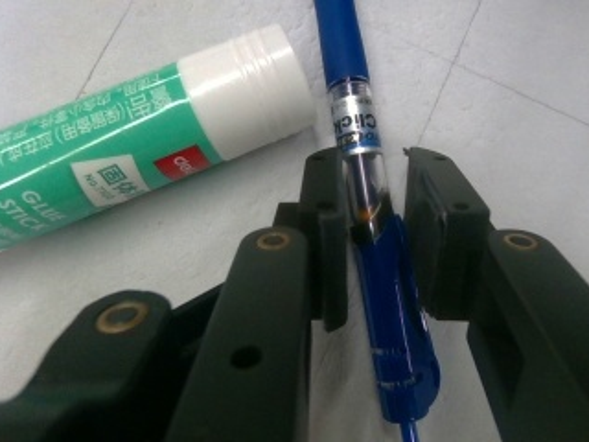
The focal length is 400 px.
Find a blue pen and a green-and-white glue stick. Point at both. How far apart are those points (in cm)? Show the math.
Blue pen: pixel (363, 155), depth ≈ 9.6 cm
Green-and-white glue stick: pixel (115, 150), depth ≈ 8.5 cm
Offset in the image plane ≈ 5.3 cm
Depth offset = 9.6 − 8.5 = 1.1 cm
Total distance = √(offset in the image plane² + depth offset²) = √(5.3² + 1.1²) = 5.4 cm
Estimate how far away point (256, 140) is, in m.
0.096
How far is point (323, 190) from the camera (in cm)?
8.3
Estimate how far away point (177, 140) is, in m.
0.087
